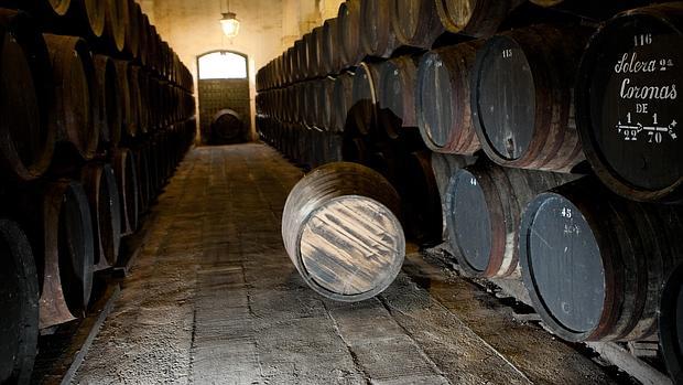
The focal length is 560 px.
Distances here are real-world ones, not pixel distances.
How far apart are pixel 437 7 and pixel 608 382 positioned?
2.45 meters

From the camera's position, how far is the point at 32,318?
2354 mm

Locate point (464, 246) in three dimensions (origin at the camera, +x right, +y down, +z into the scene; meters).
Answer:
(0.79, 0.35, 3.61)

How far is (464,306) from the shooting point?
134 inches

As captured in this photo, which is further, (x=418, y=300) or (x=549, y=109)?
(x=418, y=300)

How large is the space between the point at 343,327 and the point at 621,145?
1.75m

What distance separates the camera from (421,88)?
13.6 feet

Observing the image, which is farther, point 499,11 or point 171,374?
point 499,11

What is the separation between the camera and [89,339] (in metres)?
2.97

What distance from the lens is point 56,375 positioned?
8.39 feet

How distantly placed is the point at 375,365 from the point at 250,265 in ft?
6.51

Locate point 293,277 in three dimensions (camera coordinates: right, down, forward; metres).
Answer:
(-0.35, 0.62, 4.08)

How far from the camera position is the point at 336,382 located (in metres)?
2.52

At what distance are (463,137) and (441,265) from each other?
1.14m

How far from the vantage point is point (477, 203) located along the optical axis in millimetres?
3367

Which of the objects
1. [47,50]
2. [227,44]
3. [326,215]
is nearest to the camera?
[47,50]

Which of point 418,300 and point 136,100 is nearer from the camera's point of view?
point 418,300

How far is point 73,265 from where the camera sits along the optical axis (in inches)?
123

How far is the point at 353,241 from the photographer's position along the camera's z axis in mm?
3355

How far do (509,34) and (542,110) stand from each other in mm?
453

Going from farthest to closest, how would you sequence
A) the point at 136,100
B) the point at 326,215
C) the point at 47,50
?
the point at 136,100 > the point at 326,215 > the point at 47,50

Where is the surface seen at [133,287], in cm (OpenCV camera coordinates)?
(-146, 67, 393)

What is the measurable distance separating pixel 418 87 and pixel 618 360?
2.33 meters
